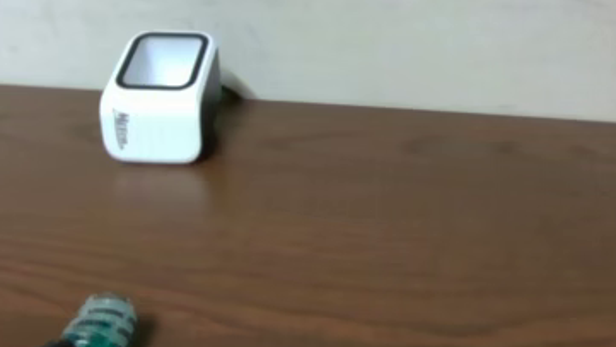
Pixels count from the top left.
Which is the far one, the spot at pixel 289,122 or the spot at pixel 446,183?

the spot at pixel 289,122

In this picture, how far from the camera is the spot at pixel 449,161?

49.9 cm

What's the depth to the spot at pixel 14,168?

50.0 cm

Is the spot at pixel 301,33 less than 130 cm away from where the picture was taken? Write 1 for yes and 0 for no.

1

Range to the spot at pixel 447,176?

47.5 cm

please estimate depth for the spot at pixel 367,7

54.6 cm

